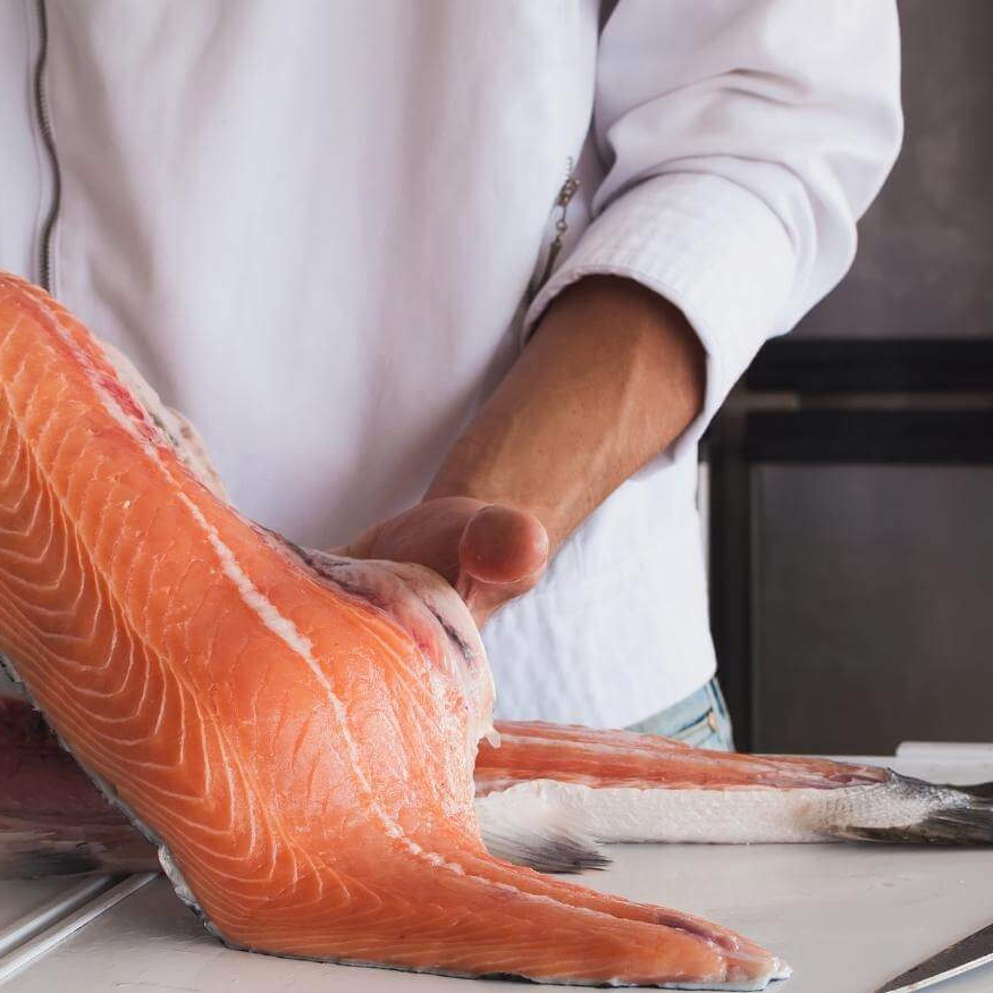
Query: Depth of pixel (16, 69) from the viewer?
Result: 4 feet
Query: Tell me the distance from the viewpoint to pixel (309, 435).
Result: 4 feet
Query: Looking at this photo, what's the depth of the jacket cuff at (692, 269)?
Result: 4 feet
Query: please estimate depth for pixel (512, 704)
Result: 4 feet
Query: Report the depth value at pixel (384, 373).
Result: 4 feet
